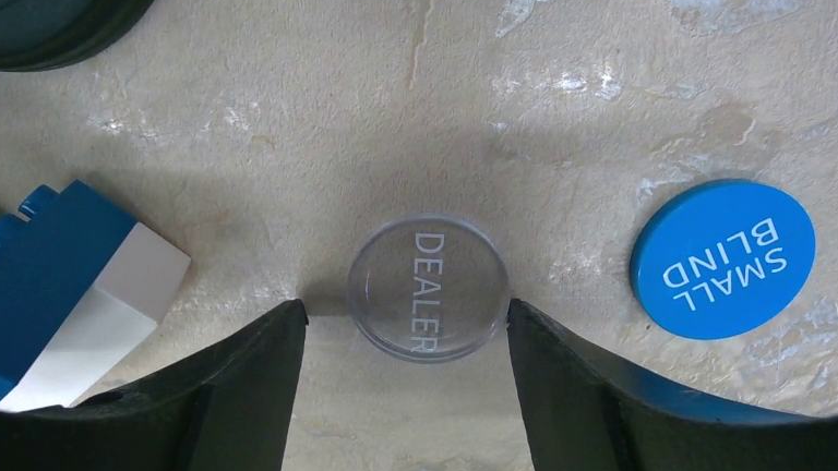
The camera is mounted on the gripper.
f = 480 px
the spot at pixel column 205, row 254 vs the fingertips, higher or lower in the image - Higher.
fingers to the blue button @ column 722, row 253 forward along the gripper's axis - 1.0 cm.
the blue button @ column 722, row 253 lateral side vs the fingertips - Right.
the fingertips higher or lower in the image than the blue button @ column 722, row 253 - Lower.
